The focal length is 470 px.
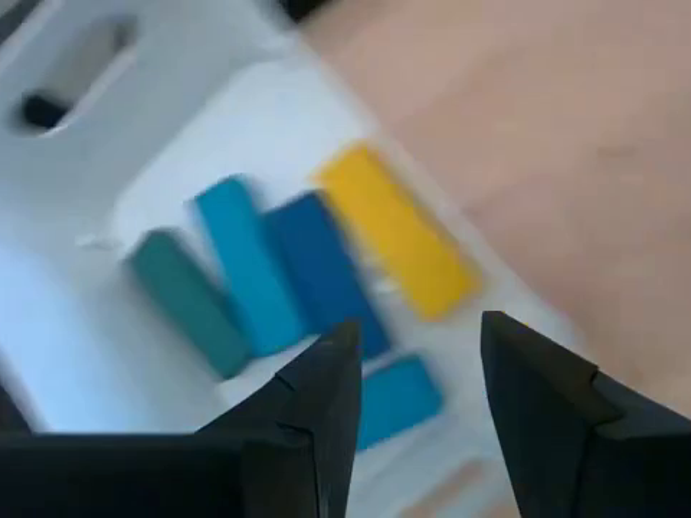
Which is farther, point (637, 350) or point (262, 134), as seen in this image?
point (262, 134)

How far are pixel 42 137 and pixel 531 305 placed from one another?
0.203 metres

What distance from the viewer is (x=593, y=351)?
6.93 inches

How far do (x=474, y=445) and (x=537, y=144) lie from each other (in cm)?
12.5

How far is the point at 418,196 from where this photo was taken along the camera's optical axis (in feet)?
0.650

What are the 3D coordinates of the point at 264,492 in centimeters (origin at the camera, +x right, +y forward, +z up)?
(-0.8, 4.5, -2.2)

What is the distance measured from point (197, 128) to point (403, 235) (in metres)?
0.118

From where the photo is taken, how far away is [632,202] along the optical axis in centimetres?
17.4

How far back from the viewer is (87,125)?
0.195m

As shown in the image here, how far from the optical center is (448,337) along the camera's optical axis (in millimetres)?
191

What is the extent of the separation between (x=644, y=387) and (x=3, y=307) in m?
0.234

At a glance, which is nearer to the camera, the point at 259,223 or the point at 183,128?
the point at 259,223

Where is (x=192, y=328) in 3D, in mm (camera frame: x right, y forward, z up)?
(-67, 208, -31)

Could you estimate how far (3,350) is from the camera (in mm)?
154

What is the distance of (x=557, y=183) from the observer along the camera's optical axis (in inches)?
7.19

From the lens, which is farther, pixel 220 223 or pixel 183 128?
pixel 183 128

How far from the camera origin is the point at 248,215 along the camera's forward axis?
0.200 m

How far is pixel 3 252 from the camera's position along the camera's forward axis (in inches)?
7.18

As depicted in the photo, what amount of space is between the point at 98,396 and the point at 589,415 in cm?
16.6

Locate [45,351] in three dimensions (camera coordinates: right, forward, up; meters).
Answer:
(-0.104, 0.166, -0.032)

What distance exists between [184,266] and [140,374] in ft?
0.159
